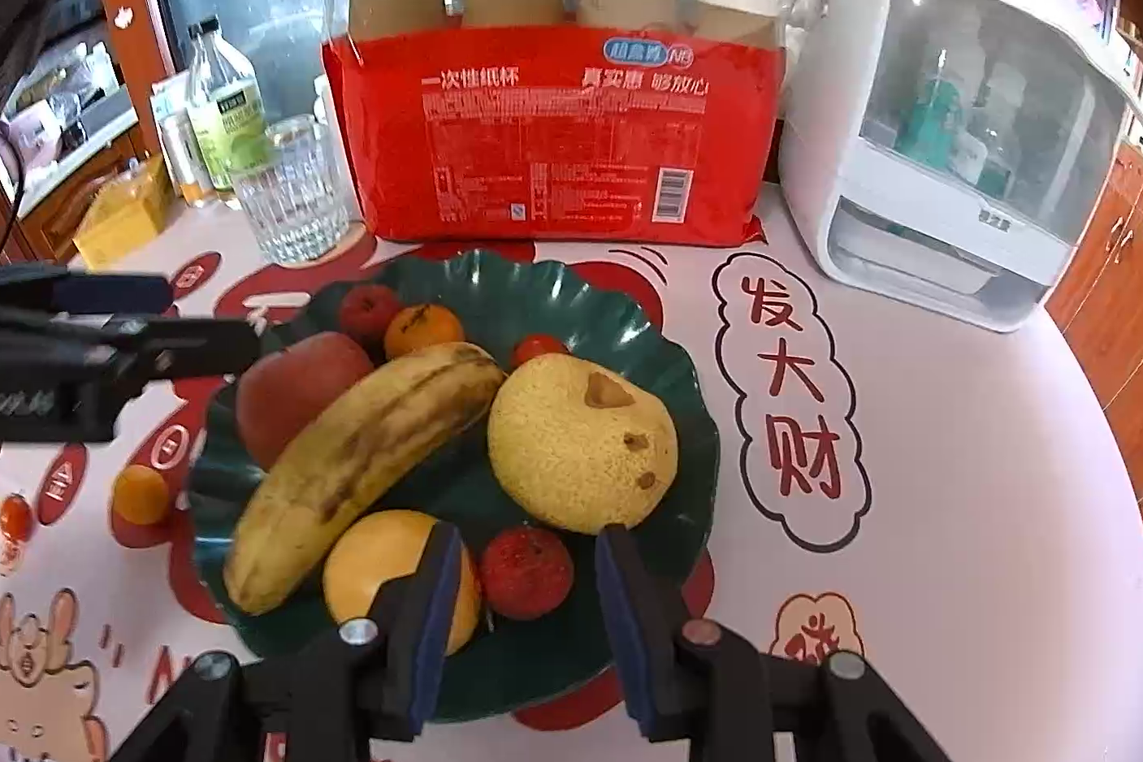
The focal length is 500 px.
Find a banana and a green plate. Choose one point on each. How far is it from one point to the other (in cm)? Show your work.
Banana: pixel (433, 393), depth ≈ 17.1 cm
Green plate: pixel (523, 664), depth ≈ 15.4 cm
Offset across the image ≈ 9.8 cm
Depth offset = 17.1 - 15.4 = 1.7 cm
Straight-line distance = √(offset across the image² + depth offset²) = √(9.8² + 1.7²) = 9.9 cm
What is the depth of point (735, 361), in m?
0.260
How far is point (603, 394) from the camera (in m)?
0.173
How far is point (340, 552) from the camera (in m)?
0.149
